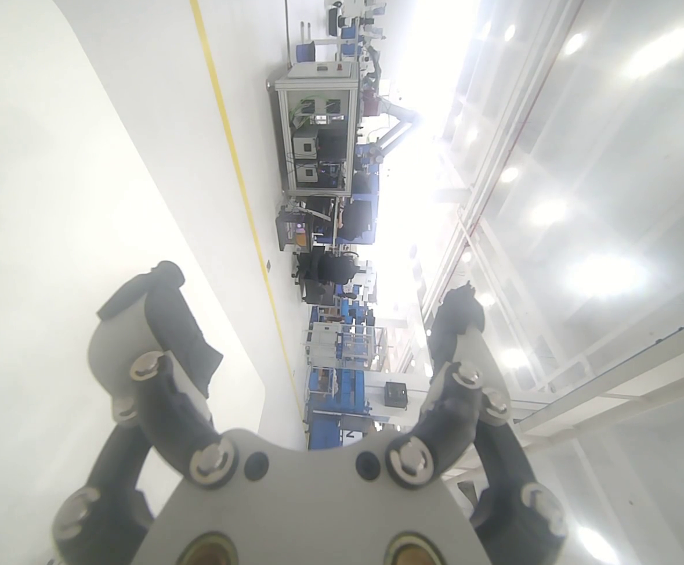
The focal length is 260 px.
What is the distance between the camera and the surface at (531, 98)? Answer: 486.1 centimeters from the camera.
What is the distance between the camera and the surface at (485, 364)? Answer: 10.0 centimeters from the camera.
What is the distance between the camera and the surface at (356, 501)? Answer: 6.1 centimeters from the camera.
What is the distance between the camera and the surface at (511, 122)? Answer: 516.5 centimeters from the camera.
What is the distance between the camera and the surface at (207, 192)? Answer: 157.1 centimeters from the camera.
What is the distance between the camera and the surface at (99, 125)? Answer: 28.9 centimeters from the camera.
